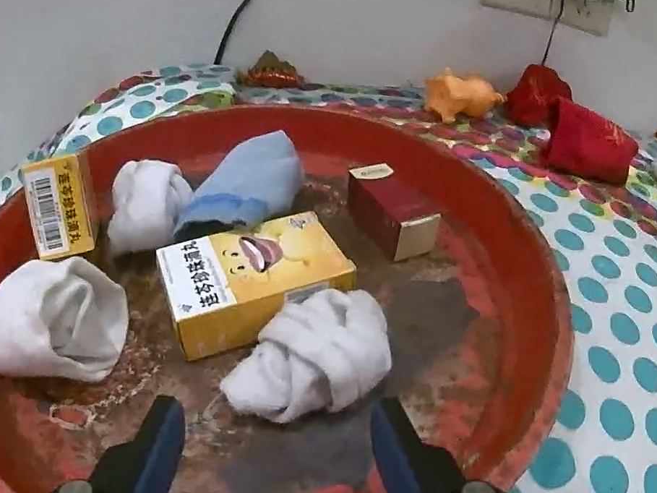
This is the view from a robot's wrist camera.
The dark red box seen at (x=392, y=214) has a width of 40 millimeters.
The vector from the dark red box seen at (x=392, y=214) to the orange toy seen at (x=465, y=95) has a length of 230 millimeters.
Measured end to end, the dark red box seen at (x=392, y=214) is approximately 71 millimeters.
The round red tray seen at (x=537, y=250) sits 207 millimeters from the camera.
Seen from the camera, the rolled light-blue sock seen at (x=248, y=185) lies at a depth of 239 millimeters.
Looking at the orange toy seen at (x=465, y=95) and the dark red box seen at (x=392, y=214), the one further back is the orange toy.
